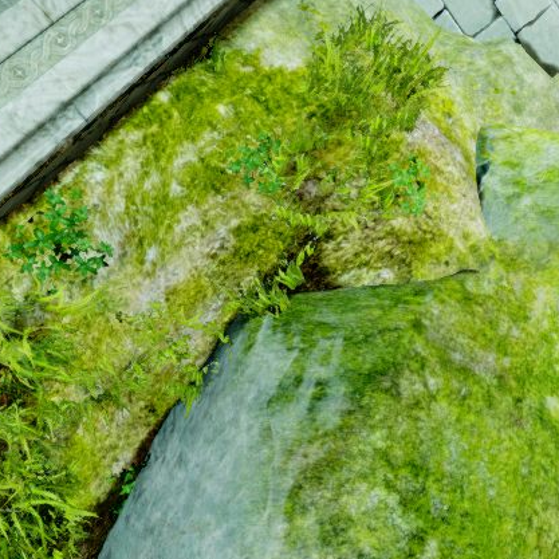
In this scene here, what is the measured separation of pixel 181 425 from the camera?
325 cm

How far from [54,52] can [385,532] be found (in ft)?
10.5

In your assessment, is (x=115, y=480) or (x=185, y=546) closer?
(x=185, y=546)

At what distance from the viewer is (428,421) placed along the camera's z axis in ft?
9.52

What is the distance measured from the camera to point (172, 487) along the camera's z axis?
2993mm

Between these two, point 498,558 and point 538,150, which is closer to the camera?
point 498,558

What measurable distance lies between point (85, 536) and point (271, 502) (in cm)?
150

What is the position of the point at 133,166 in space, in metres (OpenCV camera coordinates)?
(-1.03, -0.79, 2.95)

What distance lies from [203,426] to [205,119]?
2276mm

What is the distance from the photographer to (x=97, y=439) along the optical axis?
3160 millimetres

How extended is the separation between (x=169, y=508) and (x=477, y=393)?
2302 mm

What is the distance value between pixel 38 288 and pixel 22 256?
252 mm

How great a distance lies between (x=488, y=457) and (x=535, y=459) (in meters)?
0.45

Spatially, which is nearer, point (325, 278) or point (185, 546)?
point (185, 546)

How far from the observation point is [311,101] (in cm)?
357

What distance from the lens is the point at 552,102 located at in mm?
5353

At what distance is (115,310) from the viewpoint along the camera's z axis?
2.86 metres

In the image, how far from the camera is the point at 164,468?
315 centimetres

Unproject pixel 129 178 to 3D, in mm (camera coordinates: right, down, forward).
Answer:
(-1060, -708, 2941)

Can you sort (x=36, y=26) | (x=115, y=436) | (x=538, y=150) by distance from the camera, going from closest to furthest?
(x=36, y=26), (x=115, y=436), (x=538, y=150)

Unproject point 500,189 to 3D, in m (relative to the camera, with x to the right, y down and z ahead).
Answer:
(2.12, -0.87, 4.22)

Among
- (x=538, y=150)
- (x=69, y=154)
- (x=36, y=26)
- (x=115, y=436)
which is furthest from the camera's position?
(x=538, y=150)

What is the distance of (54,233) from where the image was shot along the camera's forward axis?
260 centimetres
